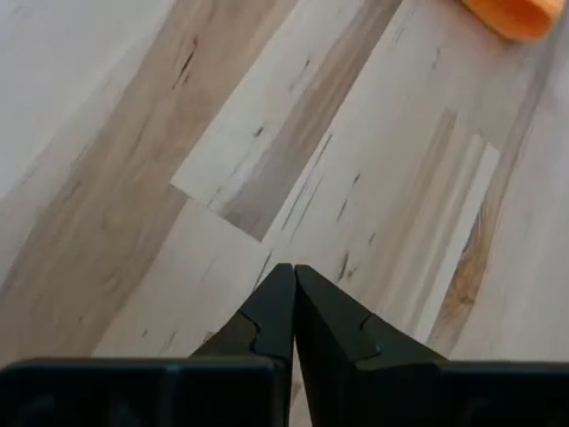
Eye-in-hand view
### Nearer to camera: point (x=189, y=59), or point (x=360, y=331)?
point (x=360, y=331)

### Nearer to camera: point (x=539, y=61), or point (x=505, y=288)?
point (x=505, y=288)

### Nearer to camera: point (x=289, y=123), or point (x=509, y=224)?
point (x=289, y=123)

### what depth is point (x=452, y=285) at
No need to be exact.
19 cm

### How far apart are point (x=189, y=59) and point (x=505, y=288) in real space, point to point? No need to be exact.
19 cm

